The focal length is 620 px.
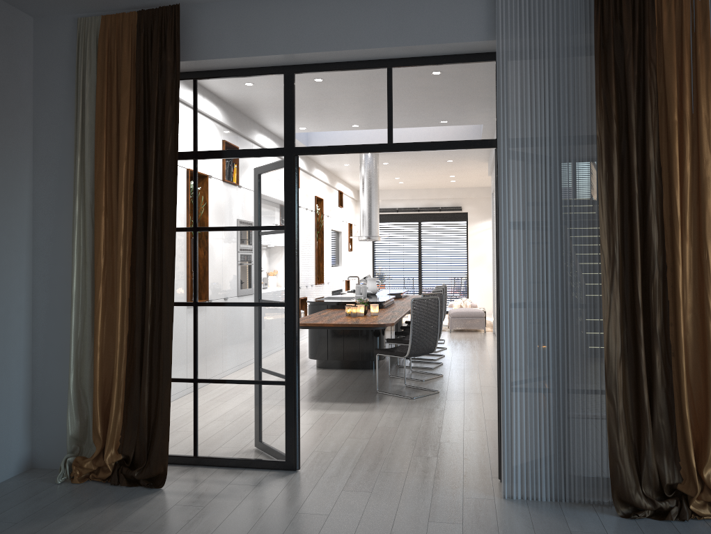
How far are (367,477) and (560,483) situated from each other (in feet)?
3.86

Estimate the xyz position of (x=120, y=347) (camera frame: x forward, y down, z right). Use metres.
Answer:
(3.96, 0.51, -1.50)

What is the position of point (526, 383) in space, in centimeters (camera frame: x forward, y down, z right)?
(361, 68, 100)

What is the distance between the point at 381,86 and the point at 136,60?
1.62 metres

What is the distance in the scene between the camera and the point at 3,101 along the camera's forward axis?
3.95m

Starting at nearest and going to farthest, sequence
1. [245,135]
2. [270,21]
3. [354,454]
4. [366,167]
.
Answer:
1. [270,21]
2. [245,135]
3. [354,454]
4. [366,167]

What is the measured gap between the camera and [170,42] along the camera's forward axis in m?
3.92

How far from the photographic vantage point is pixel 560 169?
11.8ft

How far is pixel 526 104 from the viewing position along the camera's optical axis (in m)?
3.62

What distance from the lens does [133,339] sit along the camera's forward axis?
398 cm

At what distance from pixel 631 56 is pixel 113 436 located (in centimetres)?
384

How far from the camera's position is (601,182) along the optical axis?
3.41 metres

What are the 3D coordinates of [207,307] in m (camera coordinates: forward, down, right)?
(4.23, 0.27, -1.02)

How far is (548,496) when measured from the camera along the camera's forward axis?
3575 millimetres

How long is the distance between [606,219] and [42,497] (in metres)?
3.64

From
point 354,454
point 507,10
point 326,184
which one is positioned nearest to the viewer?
point 507,10

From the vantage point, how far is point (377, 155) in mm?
10771

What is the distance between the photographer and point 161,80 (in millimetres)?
3956

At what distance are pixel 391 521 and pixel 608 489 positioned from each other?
4.13 ft

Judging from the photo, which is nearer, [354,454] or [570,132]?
[570,132]

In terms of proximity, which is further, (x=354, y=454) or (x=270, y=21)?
(x=354, y=454)

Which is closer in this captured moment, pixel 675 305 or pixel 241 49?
pixel 675 305

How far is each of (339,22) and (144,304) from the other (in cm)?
217
